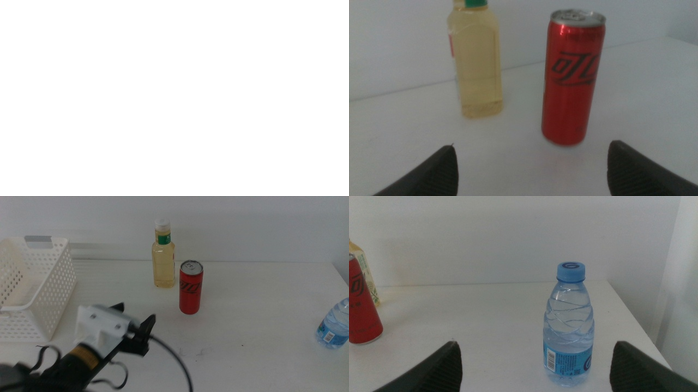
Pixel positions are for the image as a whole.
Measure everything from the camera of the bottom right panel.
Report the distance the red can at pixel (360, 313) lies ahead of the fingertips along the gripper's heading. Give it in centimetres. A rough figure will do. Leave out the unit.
27
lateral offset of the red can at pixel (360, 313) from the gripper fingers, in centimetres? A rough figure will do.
28 left
